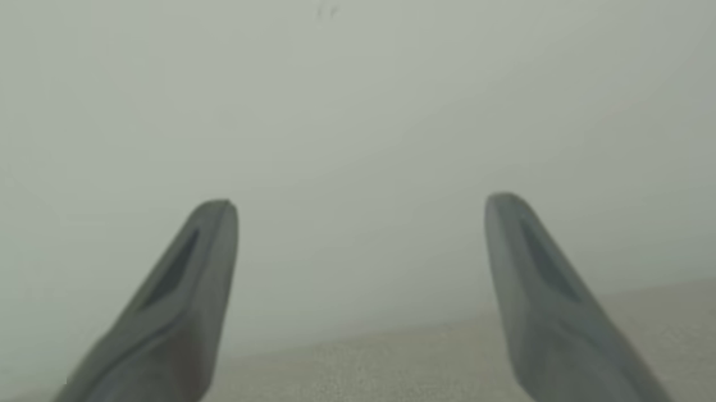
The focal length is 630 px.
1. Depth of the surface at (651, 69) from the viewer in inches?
Roughly 24.9in.
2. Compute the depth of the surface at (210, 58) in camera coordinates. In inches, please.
Approximately 23.2in.
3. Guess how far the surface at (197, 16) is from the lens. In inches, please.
Its depth is about 22.7in.
